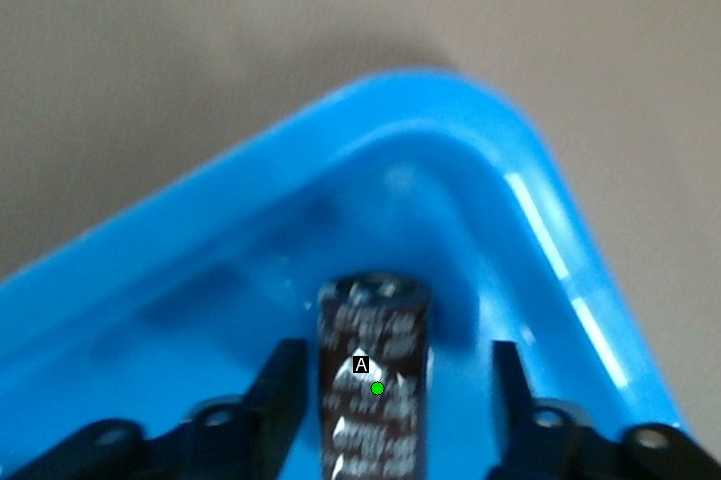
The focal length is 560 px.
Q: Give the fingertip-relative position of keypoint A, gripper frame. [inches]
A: left by 0.1; up by 0.6; back by 1.3
